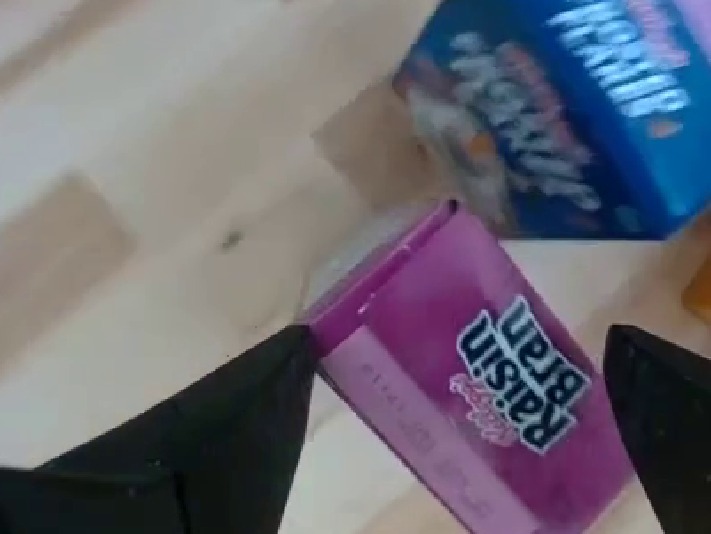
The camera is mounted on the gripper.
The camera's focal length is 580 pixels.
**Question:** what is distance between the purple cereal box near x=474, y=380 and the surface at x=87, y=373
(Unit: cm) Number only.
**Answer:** 16.9

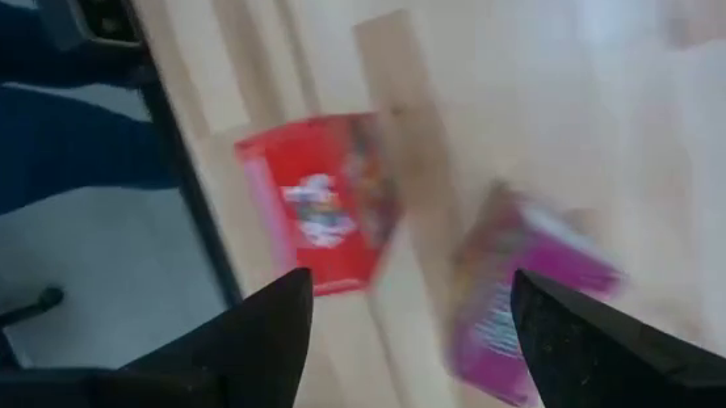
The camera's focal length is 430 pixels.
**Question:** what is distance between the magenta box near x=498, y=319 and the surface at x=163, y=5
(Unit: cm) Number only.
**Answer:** 29.6

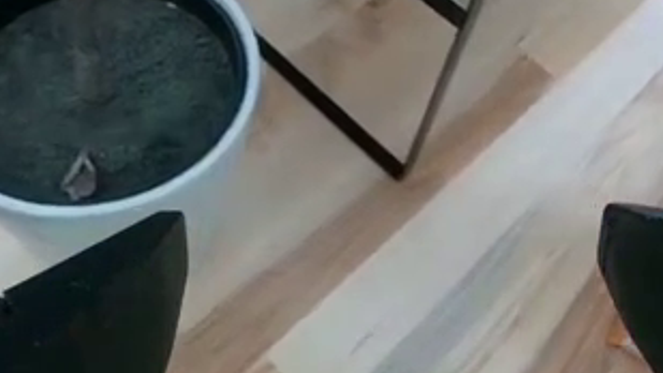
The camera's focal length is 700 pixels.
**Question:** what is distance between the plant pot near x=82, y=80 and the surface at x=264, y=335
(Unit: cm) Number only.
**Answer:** 16.6

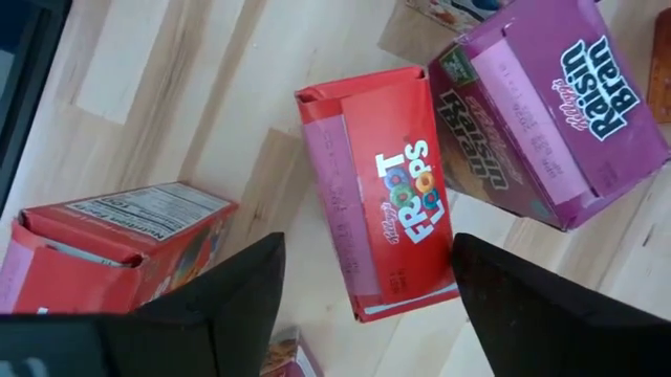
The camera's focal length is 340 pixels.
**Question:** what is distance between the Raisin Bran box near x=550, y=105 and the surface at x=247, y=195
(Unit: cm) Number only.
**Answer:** 17.9

